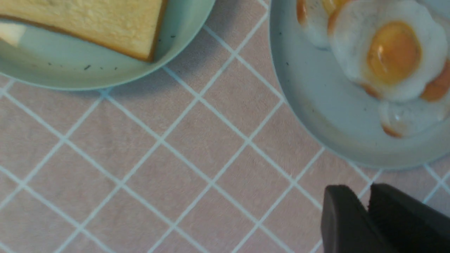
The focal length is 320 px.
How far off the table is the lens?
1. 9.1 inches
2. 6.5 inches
1. 9.1 inches
